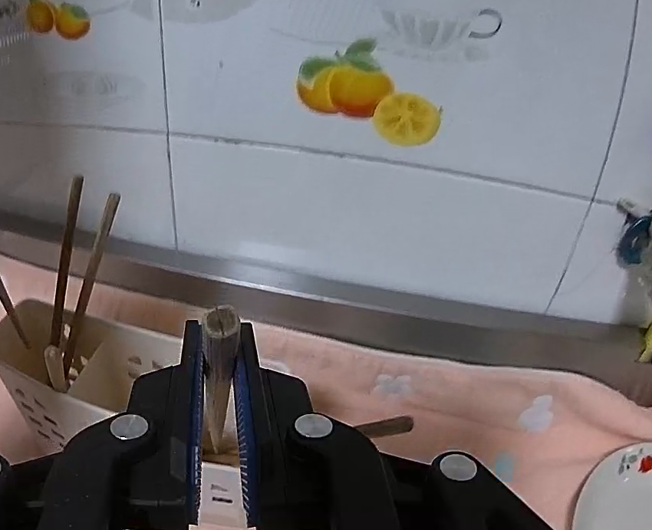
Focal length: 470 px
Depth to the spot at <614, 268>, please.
13.6 in.

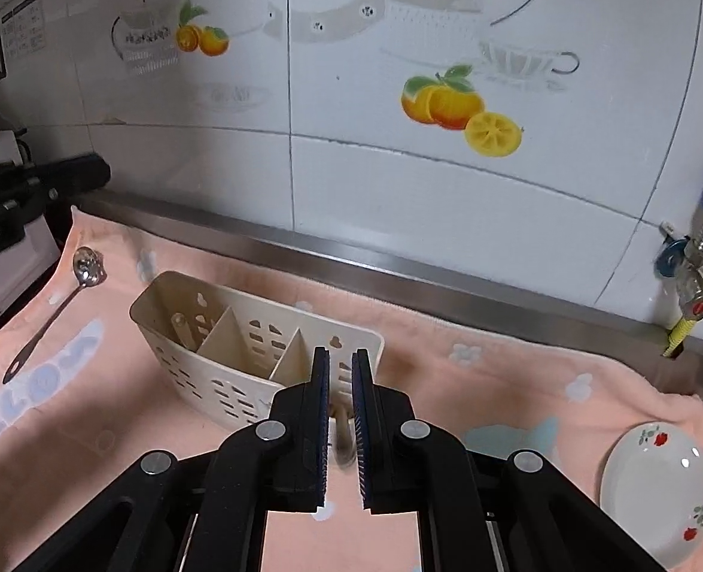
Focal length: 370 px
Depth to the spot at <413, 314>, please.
14.3 in.

